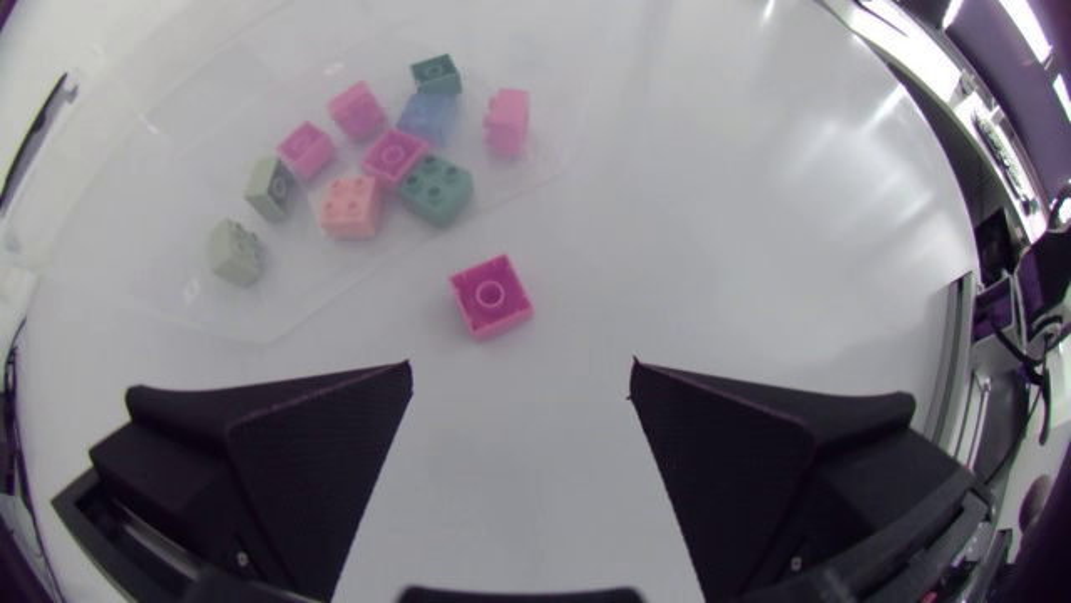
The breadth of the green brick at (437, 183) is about 3.7 cm.
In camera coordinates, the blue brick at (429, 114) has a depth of 22.8 cm.
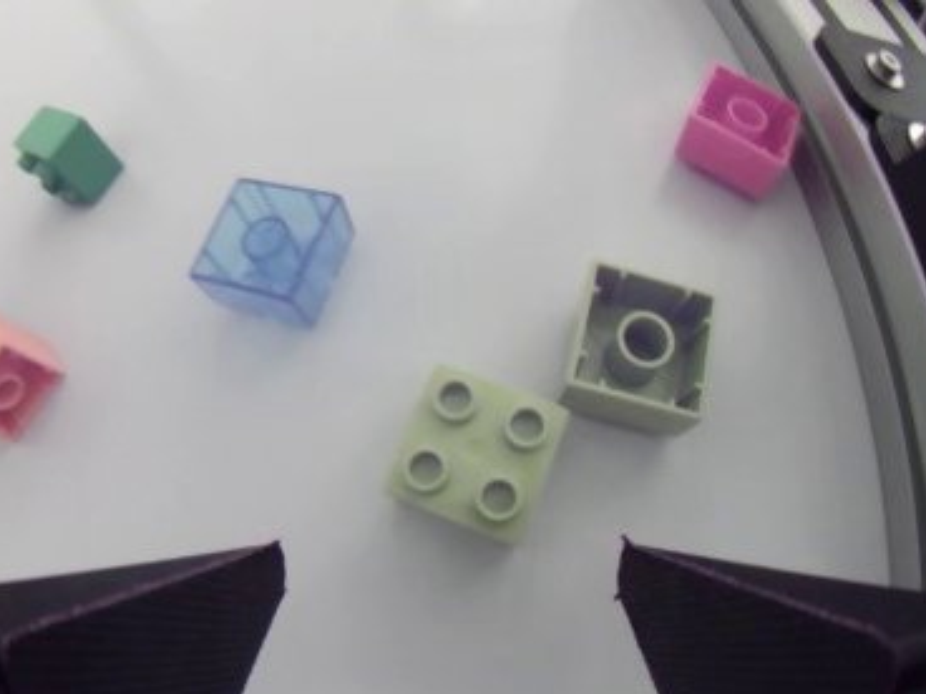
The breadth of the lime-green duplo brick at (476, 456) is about 3.0 cm.
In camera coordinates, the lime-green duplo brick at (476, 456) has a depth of 11.9 cm.
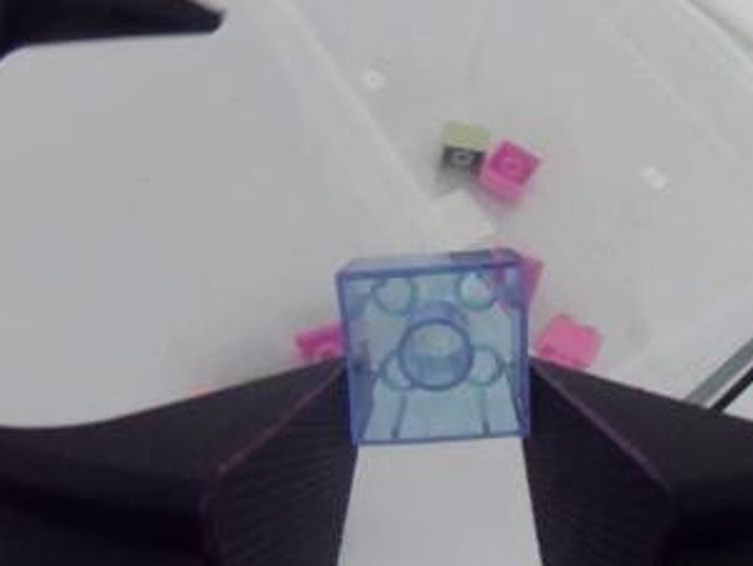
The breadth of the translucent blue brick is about 3.0 cm.
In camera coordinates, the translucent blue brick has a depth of 9.5 cm.
